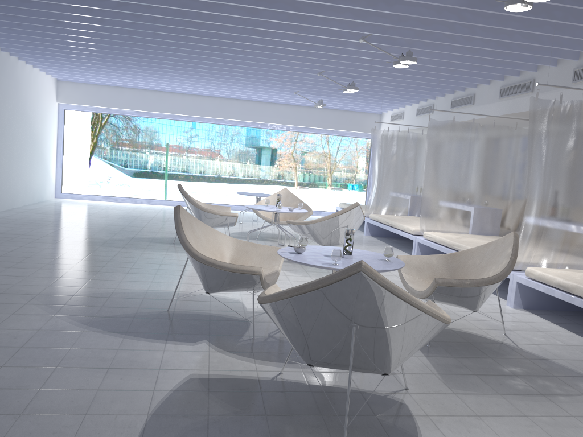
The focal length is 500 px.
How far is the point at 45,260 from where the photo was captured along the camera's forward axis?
15.8 ft

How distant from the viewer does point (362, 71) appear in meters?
7.11

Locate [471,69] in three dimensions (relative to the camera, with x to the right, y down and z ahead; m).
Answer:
(2.23, -1.85, 6.26)

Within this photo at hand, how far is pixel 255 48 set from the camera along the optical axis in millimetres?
6170

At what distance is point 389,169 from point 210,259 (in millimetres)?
6252

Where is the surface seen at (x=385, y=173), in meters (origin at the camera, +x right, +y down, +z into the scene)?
(1.65, -0.79, 8.82)

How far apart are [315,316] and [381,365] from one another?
0.39 metres

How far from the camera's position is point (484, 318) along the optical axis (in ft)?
13.3

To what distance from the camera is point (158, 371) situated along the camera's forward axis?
2.56 metres

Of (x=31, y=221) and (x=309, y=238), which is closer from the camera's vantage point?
(x=309, y=238)

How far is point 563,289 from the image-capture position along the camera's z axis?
3882mm

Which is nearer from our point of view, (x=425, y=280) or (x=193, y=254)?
(x=193, y=254)

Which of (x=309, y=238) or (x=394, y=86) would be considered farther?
(x=394, y=86)

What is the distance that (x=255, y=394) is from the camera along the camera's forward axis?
240cm

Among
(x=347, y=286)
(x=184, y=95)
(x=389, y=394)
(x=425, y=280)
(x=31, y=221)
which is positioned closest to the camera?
(x=347, y=286)

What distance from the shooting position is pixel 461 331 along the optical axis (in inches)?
145

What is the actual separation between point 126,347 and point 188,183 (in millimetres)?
10235

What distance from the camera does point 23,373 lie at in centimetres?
241

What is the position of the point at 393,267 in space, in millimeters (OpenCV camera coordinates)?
(616, 297, 3043)

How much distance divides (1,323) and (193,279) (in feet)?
5.78

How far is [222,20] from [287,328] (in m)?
3.85

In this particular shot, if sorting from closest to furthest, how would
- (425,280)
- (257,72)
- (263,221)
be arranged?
(425,280)
(257,72)
(263,221)

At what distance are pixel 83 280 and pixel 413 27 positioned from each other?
3.69 metres
